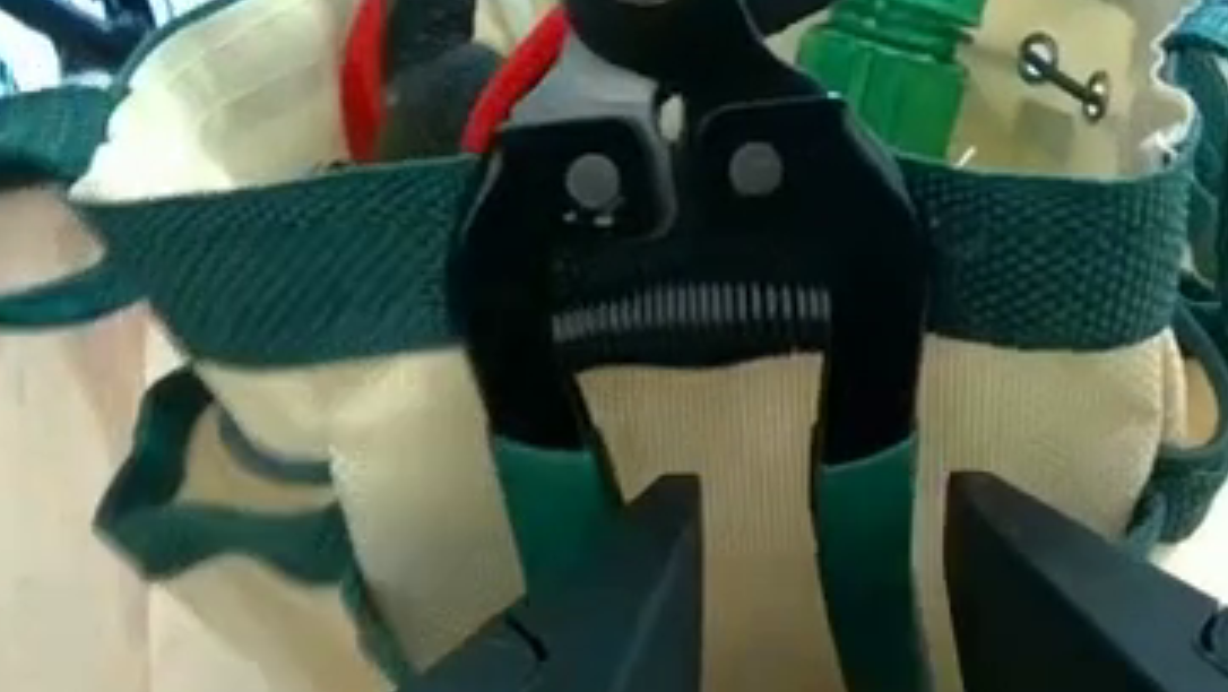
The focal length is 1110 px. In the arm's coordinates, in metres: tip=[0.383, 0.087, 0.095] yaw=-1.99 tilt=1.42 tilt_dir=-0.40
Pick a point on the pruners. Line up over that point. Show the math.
Pruners: pixel (683, 249)
Where the gripper would land: (850, 561)
Error right in the image ≈ -0.012 m
Error up in the image ≈ 0.011 m
Image right, in the arm's axes = (cos(yaw), sin(yaw)) = (cos(-1.99), sin(-1.99)) = (-0.407, -0.913)
Image up, in the arm's axes = (-sin(yaw), cos(yaw)) = (0.913, -0.407)
Move = error right × image right + error up × image up = -0.012 × (-0.407, -0.913) + 0.011 × (0.913, -0.407) = (0.015, 0.006) m
New position = tip + move = (0.383, 0.087) + (0.015, 0.006) = (0.398, 0.093) m
Length of the move = √(0.015² + 0.006²) = 0.016 m
Already lined up (within 0.02 m)? 0.016 < 0.02, so yes
